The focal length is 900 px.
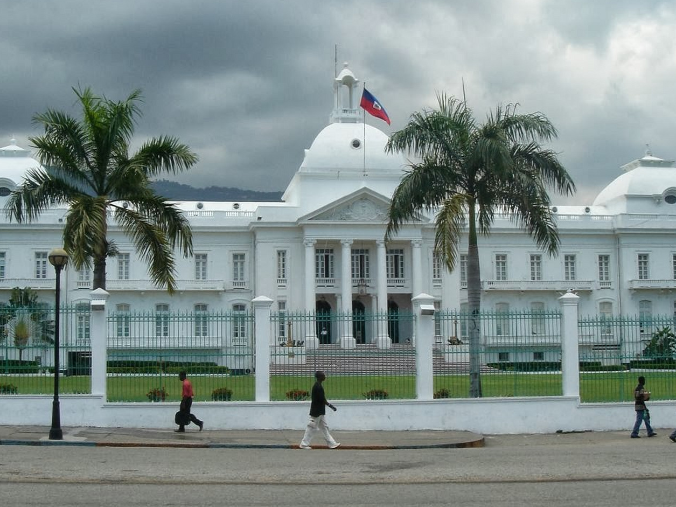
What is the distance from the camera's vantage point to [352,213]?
5041cm

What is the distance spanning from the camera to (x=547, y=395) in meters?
20.3

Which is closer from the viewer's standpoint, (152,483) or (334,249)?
(152,483)

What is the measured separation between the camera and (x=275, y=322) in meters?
20.4

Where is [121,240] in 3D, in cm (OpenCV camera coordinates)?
(-1267, -75, 5300)

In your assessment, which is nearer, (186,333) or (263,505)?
(263,505)

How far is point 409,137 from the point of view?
2404 centimetres

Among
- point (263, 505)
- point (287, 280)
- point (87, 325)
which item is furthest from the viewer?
point (287, 280)

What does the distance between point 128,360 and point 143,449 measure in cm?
357

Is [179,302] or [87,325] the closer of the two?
[87,325]

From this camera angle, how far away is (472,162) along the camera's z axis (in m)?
23.2

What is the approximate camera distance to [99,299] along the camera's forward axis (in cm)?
1958

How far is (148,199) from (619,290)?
129 feet

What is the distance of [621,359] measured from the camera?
21083mm

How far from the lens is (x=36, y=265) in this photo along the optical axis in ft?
168

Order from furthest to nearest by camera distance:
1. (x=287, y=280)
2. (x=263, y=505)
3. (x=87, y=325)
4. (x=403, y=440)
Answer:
(x=287, y=280) > (x=87, y=325) > (x=403, y=440) > (x=263, y=505)

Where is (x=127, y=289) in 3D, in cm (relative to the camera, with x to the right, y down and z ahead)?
(-1194, 202, 5130)

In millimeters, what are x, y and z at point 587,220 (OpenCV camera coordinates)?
(15433, -2031, 55950)

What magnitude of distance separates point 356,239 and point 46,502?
4074 centimetres

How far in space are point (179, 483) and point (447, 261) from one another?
38.4 ft

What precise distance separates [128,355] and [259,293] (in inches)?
1214

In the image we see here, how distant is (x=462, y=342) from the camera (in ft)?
70.9

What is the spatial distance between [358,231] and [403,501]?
39.9 metres
